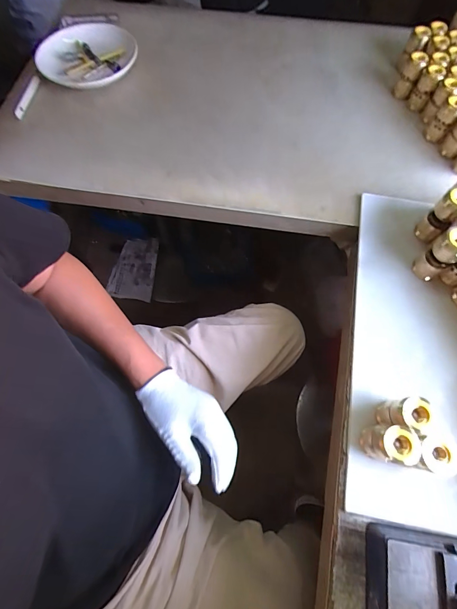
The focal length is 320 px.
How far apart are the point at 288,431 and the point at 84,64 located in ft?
3.89

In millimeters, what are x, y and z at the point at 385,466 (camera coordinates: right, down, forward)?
(204, 211, 412)

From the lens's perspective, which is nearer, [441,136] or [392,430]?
[392,430]

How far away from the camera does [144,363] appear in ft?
1.36

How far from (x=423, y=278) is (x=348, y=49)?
55.8 centimetres

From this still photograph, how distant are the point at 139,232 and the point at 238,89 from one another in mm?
759

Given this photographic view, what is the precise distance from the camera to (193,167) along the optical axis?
0.59m

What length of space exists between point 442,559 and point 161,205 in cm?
62.6

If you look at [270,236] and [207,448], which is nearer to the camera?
[207,448]

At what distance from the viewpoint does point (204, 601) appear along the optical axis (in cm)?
45.9

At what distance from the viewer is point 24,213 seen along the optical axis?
301mm

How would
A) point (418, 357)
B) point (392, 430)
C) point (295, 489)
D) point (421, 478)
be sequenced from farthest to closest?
point (295, 489), point (418, 357), point (421, 478), point (392, 430)

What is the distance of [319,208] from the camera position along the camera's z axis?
0.56 metres

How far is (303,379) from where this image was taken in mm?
1207

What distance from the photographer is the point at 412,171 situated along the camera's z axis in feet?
2.02

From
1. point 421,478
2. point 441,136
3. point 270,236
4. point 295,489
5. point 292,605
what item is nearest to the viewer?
point 421,478

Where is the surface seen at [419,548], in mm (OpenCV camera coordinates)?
(208, 266, 345)

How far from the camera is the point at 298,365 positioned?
48.27 inches

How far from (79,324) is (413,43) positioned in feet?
2.80

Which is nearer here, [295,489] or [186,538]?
[186,538]

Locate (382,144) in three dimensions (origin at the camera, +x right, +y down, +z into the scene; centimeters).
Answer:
(30.5, -31.8, 62.9)

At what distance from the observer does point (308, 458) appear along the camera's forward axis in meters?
1.06

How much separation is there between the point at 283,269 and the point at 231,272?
0.694 ft
